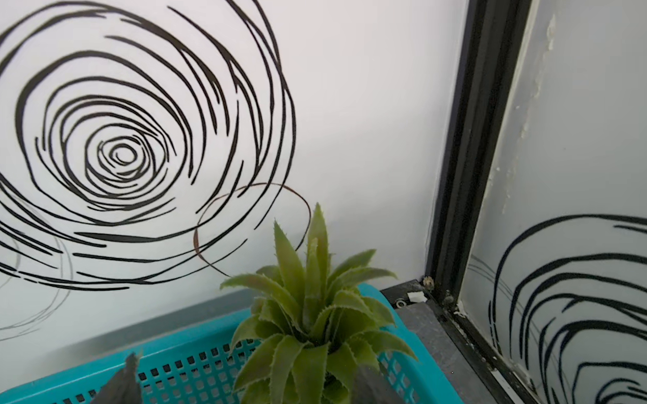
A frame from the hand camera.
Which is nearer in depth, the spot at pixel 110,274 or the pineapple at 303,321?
That's the pineapple at 303,321.
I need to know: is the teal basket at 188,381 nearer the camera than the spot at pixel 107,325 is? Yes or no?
Yes.
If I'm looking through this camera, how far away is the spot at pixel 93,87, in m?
The camera is 0.224 m from the spot at pixel 93,87.
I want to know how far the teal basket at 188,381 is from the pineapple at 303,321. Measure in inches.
Around 6.9 in, point to point.
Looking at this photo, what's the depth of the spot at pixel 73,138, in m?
It's 0.236 m away.
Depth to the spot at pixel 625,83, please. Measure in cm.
Roughly 25.7 cm.
